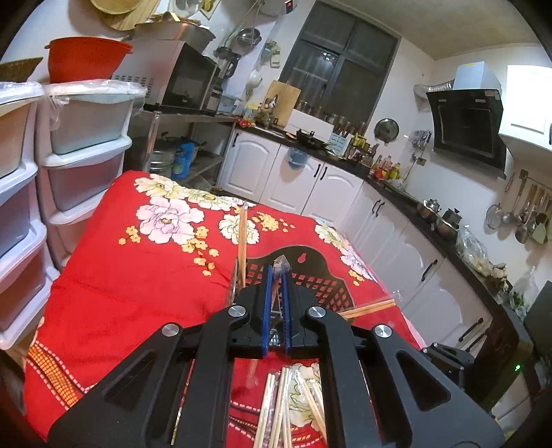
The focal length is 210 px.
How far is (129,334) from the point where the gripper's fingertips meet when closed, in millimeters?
251

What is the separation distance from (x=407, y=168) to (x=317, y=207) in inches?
45.19

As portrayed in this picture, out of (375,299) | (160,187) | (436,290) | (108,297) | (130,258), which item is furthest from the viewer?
(436,290)

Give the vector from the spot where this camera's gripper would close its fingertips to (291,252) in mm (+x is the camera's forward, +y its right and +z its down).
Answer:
(156, 22, 9)

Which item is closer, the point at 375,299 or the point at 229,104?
the point at 375,299

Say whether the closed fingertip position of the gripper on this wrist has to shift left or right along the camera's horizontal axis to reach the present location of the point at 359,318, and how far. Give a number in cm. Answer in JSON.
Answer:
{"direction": "right", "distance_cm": 18.7}

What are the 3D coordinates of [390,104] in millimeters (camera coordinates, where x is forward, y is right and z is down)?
(1958, 1353, -1357)

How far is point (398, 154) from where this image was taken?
2.143 m

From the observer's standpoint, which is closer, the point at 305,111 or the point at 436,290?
the point at 436,290

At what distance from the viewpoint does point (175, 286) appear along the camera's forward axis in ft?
1.065

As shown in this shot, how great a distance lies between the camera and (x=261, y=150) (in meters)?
1.758

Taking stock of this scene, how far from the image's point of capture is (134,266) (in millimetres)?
314

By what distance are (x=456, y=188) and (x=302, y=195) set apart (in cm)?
139.5

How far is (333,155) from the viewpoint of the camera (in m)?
1.972

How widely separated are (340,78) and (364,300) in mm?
2461

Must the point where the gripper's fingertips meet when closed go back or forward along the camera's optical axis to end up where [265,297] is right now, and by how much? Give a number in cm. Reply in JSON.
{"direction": "back", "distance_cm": 4.2}

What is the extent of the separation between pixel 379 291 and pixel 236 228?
43.1 cm

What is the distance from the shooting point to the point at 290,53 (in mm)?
1809

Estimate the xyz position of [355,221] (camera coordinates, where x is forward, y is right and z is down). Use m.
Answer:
(1.775, 0.705, 0.014)

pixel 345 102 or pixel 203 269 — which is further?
pixel 345 102

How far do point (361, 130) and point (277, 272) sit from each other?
97.88 inches

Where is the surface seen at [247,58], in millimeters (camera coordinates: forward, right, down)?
(1593, -263, -1550)

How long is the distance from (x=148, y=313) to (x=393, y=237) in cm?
131.3

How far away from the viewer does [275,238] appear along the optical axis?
57.2 centimetres

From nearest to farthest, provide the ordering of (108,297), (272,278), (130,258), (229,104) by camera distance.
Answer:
1. (272,278)
2. (108,297)
3. (130,258)
4. (229,104)

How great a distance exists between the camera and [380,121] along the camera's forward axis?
202.9 centimetres

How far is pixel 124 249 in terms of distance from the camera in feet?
1.090
